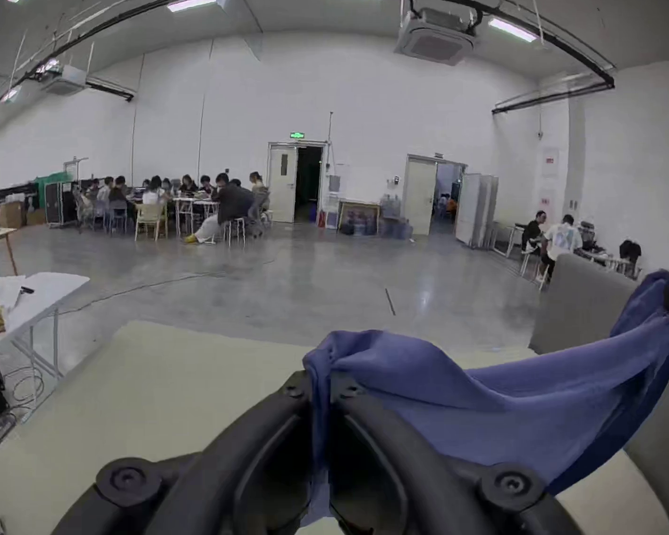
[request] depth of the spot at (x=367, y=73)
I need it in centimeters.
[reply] 565.2 centimeters.
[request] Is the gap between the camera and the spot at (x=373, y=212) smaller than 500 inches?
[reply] yes
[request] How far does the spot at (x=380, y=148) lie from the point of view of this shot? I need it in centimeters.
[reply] Approximately 632.8 centimeters.
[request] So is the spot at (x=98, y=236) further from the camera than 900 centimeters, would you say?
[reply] no
